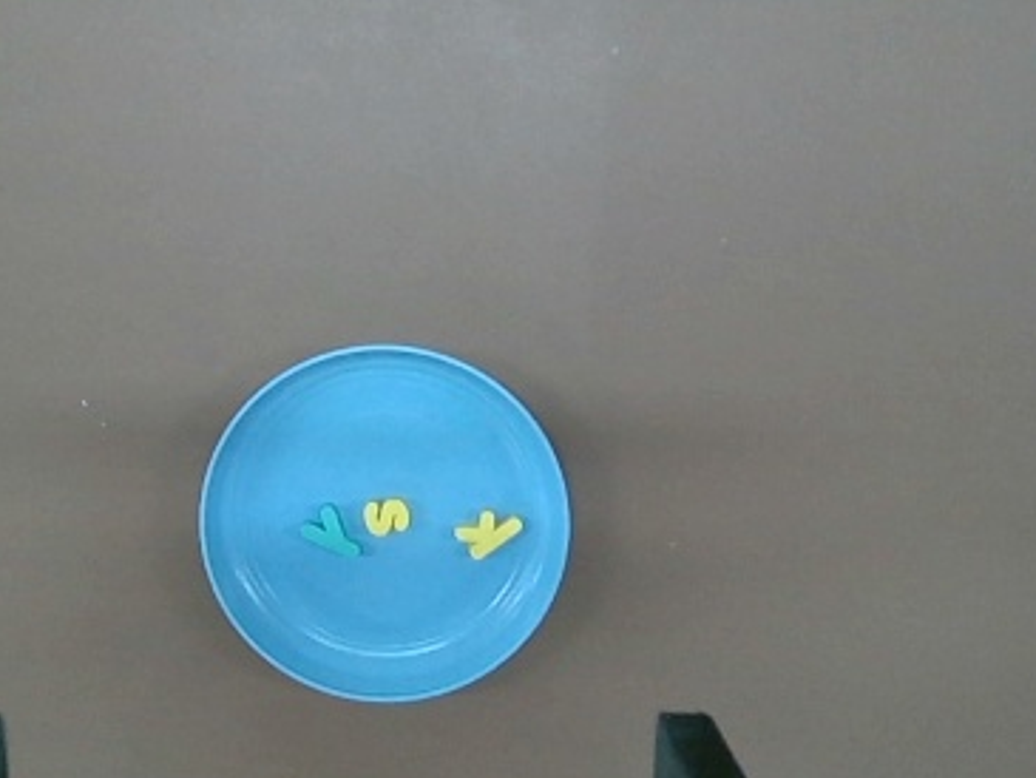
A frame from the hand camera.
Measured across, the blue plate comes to 19.8cm.
